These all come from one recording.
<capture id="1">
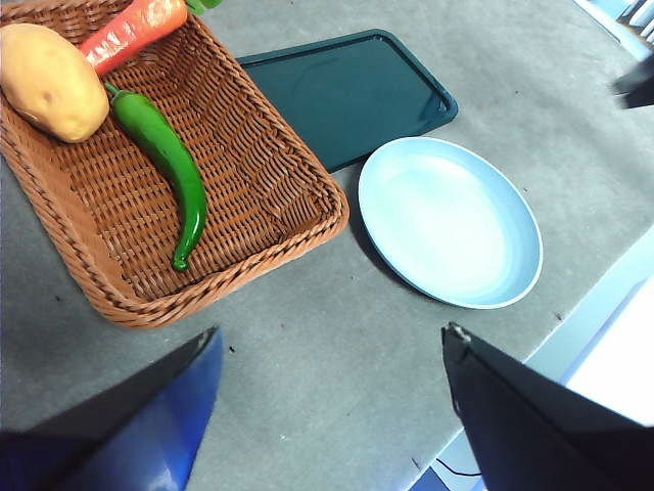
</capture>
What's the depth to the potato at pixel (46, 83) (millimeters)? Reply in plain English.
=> The picture puts the potato at pixel (46, 83) at a depth of 328 mm.
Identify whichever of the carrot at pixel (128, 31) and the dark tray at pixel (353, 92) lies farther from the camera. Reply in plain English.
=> Between the carrot at pixel (128, 31) and the dark tray at pixel (353, 92), the greater distance from the camera belongs to the dark tray.
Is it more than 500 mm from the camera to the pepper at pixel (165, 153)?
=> No.
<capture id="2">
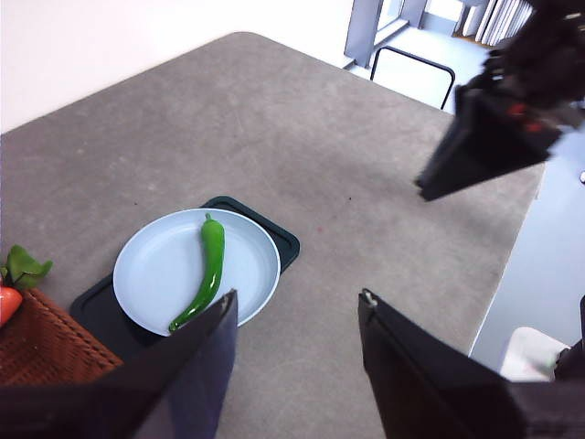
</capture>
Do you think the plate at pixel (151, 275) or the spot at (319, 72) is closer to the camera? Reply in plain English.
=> Of the plate at pixel (151, 275) and the spot at (319, 72), the camera is closer to the plate at pixel (151, 275).
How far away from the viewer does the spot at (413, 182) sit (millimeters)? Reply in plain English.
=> The picture puts the spot at (413, 182) at a depth of 716 mm.
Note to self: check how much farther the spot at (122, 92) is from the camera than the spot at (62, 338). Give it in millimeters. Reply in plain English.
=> How much farther the spot at (122, 92) is than the spot at (62, 338) from the camera: 393 mm.
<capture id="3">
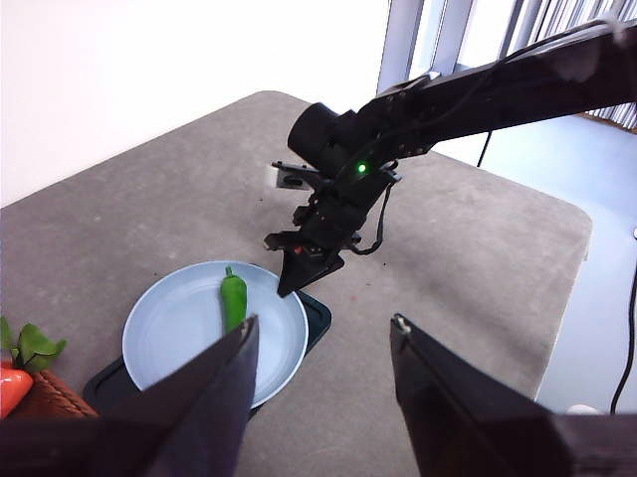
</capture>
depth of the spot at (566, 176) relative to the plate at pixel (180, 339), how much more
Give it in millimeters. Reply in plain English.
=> The spot at (566, 176) is more remote from the camera than the plate at pixel (180, 339) by 1867 mm.
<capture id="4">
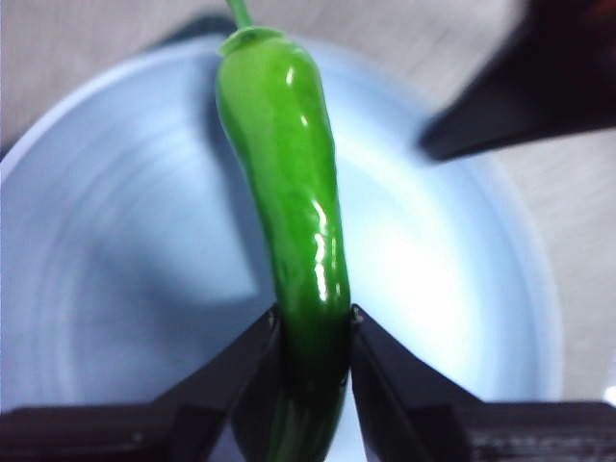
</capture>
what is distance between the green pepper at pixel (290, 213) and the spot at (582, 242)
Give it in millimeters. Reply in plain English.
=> As the crow flies, the green pepper at pixel (290, 213) to the spot at (582, 242) is 296 mm.
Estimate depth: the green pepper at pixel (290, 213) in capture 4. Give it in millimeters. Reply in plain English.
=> From the look of it, the green pepper at pixel (290, 213) in capture 4 is 135 mm from the camera.
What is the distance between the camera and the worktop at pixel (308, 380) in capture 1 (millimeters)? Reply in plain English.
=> In camera coordinates, the worktop at pixel (308, 380) in capture 1 has a depth of 347 mm.
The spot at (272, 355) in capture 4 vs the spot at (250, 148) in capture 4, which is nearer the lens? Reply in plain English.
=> Between the spot at (272, 355) in capture 4 and the spot at (250, 148) in capture 4, the one closer to the camera is the spot at (272, 355) in capture 4.
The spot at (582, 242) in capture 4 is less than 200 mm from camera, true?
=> No.
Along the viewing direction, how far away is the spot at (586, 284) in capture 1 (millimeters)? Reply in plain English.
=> Seen from the camera, the spot at (586, 284) in capture 1 lies at a depth of 493 mm.
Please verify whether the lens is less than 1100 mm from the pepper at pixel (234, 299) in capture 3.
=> Yes.
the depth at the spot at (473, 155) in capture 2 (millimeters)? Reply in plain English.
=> Along the camera's viewing axis, the spot at (473, 155) in capture 2 is 296 mm out.
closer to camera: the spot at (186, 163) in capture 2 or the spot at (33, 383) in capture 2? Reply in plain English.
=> Checking the spot at (186, 163) in capture 2 against the spot at (33, 383) in capture 2, the one with less depth is the spot at (33, 383) in capture 2.
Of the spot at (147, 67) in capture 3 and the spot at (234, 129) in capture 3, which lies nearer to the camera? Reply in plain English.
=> Of the spot at (147, 67) in capture 3 and the spot at (234, 129) in capture 3, the shallower in depth is the spot at (147, 67) in capture 3.
